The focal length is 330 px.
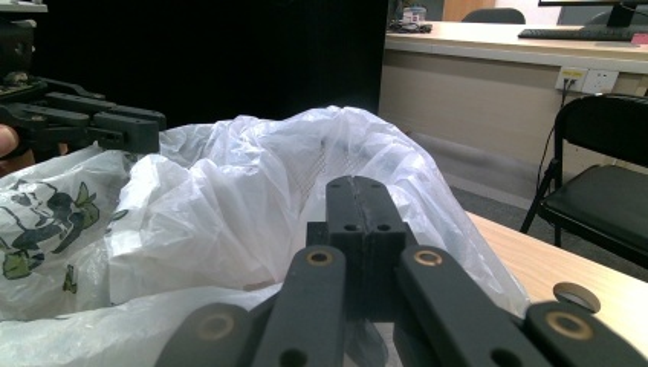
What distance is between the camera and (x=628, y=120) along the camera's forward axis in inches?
28.87

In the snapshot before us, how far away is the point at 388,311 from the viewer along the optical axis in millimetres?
84

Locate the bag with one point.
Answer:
(230, 190)

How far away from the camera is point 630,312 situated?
40.4 cm

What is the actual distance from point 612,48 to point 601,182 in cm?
53.3

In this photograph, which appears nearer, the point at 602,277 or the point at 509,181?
the point at 602,277

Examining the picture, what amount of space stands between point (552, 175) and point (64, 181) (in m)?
1.173

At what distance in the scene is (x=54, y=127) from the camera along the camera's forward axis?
0.226m

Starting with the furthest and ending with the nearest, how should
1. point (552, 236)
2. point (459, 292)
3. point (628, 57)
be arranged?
point (552, 236), point (628, 57), point (459, 292)

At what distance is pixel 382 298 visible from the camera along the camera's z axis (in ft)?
0.273

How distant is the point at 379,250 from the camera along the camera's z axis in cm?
8.1

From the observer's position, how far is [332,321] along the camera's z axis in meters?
0.053

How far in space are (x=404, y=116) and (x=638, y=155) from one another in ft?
3.875

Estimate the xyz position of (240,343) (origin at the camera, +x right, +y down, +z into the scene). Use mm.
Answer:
(-12, 24, 50)

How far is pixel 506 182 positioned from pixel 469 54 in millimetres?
739

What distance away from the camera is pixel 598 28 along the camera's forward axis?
4.550 feet

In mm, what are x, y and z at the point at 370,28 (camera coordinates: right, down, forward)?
(198, -650, 1391)

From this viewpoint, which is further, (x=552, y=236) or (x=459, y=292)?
(x=552, y=236)
